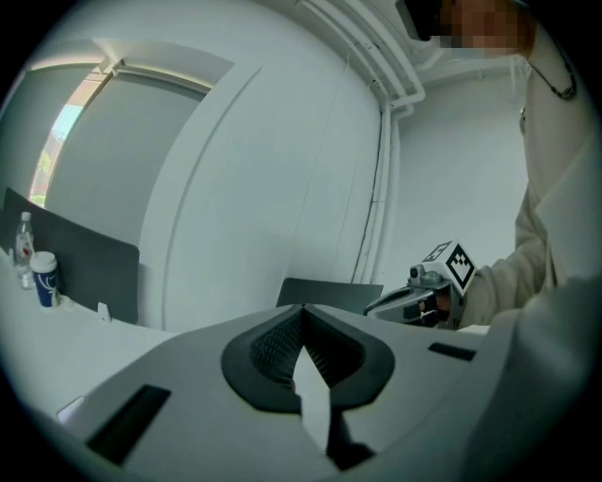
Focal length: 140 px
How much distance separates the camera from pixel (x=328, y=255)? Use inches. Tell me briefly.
The depth is 29.6 in.
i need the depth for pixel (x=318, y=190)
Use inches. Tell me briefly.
26.2 in.
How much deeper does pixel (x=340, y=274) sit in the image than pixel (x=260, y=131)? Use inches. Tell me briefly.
Close to 14.1 in.
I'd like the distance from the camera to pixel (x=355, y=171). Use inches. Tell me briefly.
32.2 in or so.
